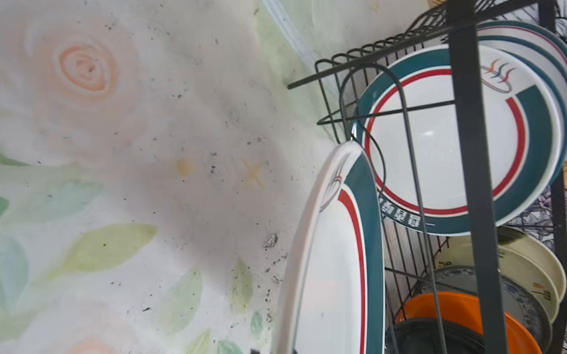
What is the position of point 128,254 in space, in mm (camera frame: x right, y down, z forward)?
(-102, 48, 199)

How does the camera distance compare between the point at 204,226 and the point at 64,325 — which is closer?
the point at 64,325

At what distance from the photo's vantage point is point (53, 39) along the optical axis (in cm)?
17.7

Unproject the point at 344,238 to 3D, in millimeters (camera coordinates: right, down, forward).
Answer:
(35, 34, 182)

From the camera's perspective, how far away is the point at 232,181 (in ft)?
0.839

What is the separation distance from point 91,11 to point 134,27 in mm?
25

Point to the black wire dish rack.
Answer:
[467,118]

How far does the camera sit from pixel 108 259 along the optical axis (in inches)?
7.54

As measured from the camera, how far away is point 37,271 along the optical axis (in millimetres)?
167

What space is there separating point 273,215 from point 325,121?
0.116 meters

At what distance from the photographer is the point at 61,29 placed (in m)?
0.180

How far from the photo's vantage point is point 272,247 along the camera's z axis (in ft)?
0.929

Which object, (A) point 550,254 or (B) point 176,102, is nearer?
(B) point 176,102

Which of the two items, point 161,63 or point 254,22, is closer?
point 161,63

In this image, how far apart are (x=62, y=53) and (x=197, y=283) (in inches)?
6.45

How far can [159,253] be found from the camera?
0.699 ft

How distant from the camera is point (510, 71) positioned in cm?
27.1

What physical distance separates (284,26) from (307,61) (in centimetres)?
3.9
